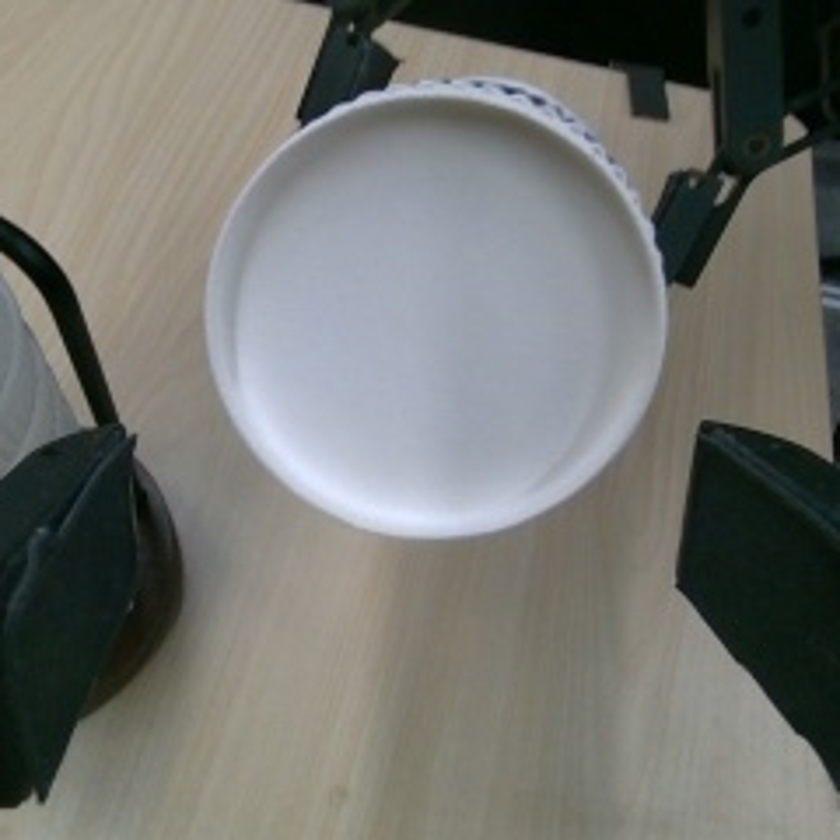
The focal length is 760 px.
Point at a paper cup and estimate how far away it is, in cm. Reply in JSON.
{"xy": [435, 285], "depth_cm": 10.0}
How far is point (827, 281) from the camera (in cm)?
125.9
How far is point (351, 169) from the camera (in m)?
0.10
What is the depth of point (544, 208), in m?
0.09
